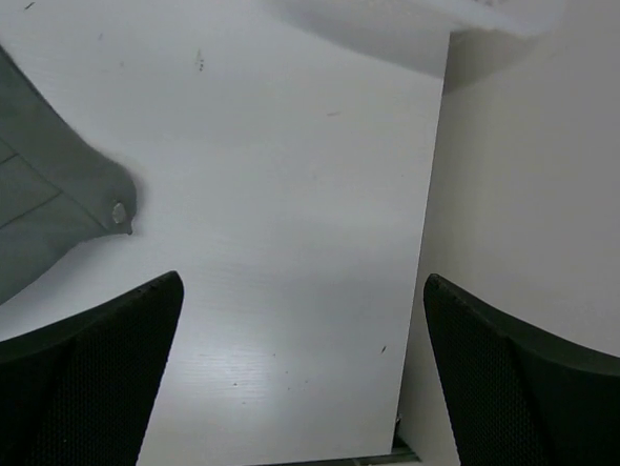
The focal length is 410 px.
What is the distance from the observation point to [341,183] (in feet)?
1.232

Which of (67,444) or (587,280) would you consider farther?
(587,280)

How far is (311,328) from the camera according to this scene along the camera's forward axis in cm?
37.4

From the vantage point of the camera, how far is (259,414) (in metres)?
0.362

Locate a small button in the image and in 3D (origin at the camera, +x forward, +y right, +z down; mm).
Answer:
(119, 211), at (292, -134, -15)

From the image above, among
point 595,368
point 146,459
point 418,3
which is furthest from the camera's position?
point 146,459

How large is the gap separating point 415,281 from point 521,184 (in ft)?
0.437

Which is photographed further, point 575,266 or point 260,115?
point 260,115

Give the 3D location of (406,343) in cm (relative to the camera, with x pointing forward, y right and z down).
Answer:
(41.0, 9.6, 11.0)

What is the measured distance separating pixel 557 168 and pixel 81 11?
374 mm

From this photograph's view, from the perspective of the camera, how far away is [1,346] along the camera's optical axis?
83 millimetres

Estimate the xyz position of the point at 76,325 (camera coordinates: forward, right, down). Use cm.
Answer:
(9.5, -5.3, 2.1)

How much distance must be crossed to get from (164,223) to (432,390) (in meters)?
0.303

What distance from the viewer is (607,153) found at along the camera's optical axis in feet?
0.911

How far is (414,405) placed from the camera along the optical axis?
432 millimetres

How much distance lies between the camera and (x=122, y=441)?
105 mm

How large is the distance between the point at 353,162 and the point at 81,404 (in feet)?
1.053

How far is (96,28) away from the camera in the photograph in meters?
0.301
